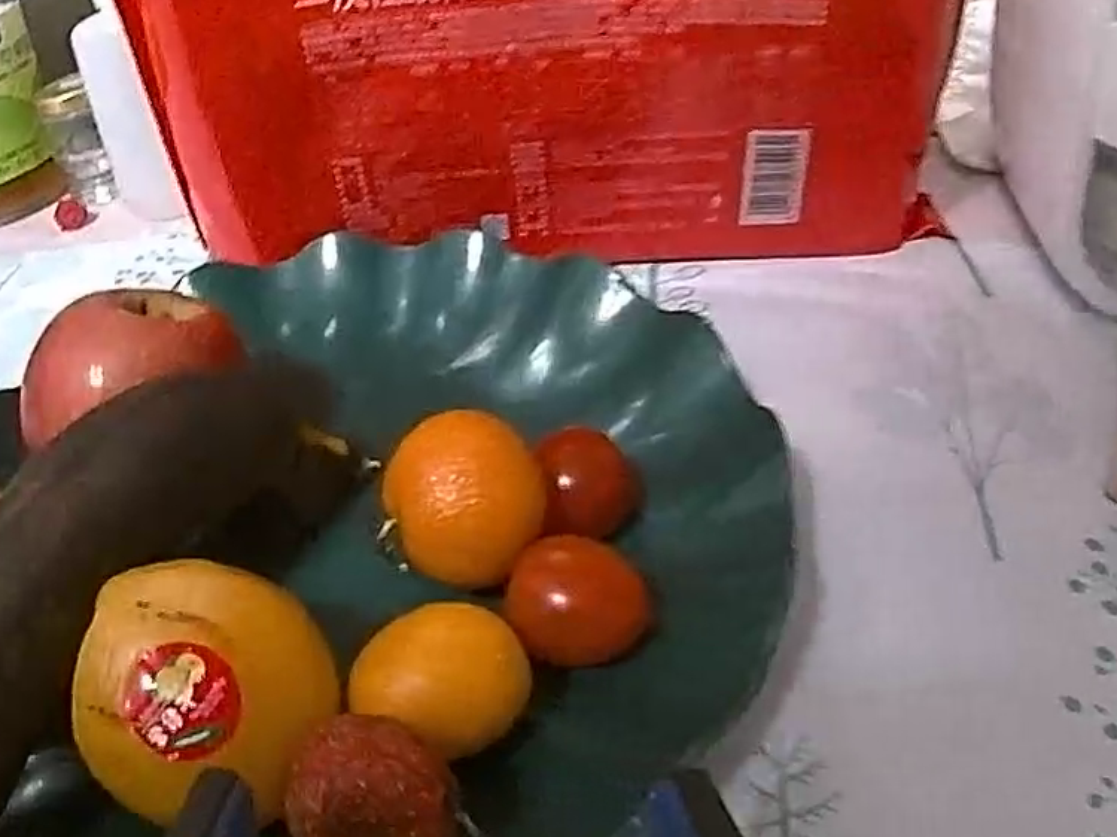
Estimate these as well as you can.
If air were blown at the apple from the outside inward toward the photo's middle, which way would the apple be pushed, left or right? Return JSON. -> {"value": "right"}
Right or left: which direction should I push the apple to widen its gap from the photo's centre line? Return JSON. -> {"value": "left"}
